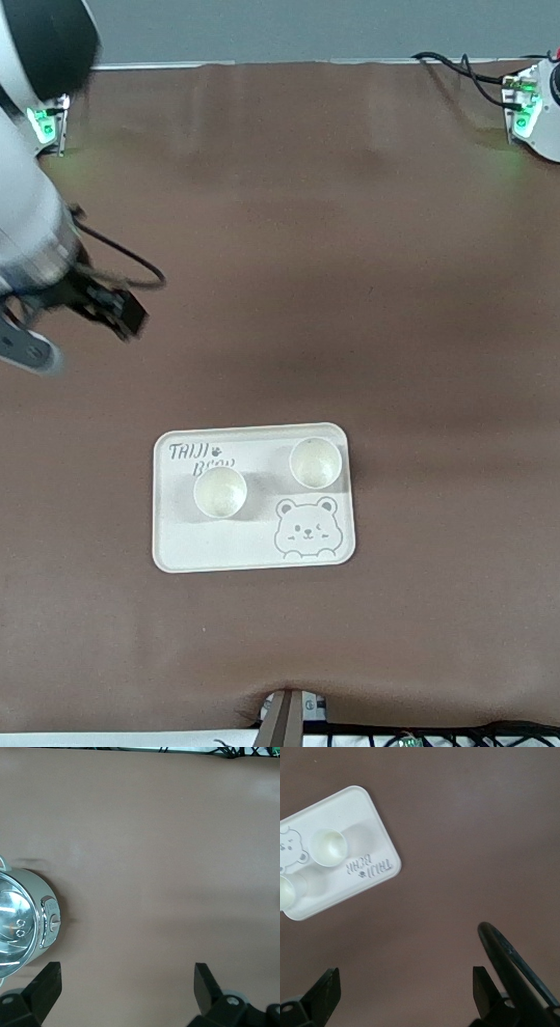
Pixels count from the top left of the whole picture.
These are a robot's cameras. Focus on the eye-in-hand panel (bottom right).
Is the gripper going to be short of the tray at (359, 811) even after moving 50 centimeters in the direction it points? Nope
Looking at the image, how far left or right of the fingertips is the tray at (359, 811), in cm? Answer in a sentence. I need to move sideways to line up with the tray at (359, 811), and the move is 12.4 centimeters left.
